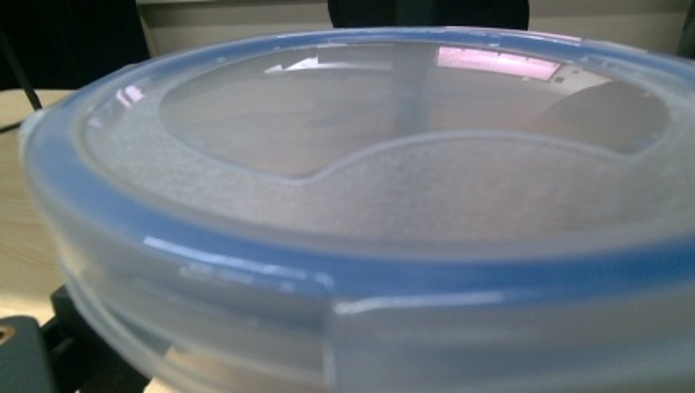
**Question:** what is distance of the spot at pixel <181, 17> to the camera
**Answer:** Measured from the camera, the spot at pixel <181, 17> is 1.8 meters away.

**Question:** distance from camera to the spot at pixel <215, 23>?
**Answer:** The camera depth at the spot at pixel <215, 23> is 1.7 meters.

**Question:** how far is the spot at pixel <215, 23> from the spot at pixel <181, 17> in real life
**Answer:** From the spot at pixel <181, 17> to the spot at pixel <215, 23> it is 0.2 meters.

